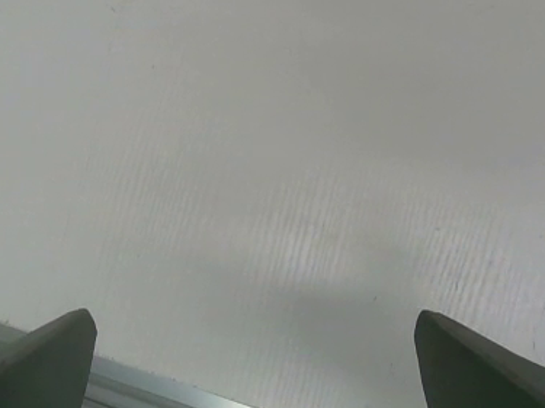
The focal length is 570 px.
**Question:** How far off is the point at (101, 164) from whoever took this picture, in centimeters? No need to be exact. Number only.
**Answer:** 38

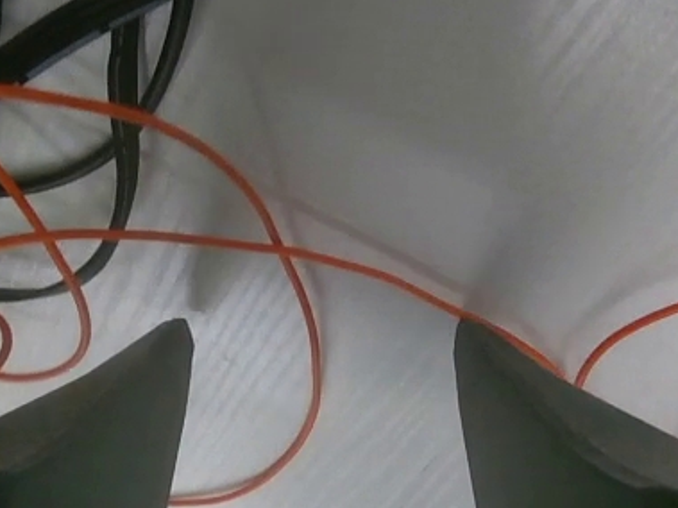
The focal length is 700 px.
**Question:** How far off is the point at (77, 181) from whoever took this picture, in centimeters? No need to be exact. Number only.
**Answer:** 14

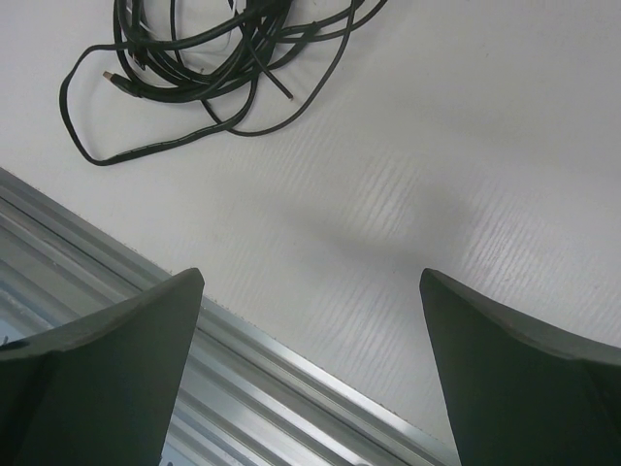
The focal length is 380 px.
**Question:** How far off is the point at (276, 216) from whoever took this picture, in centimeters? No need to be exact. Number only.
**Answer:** 28

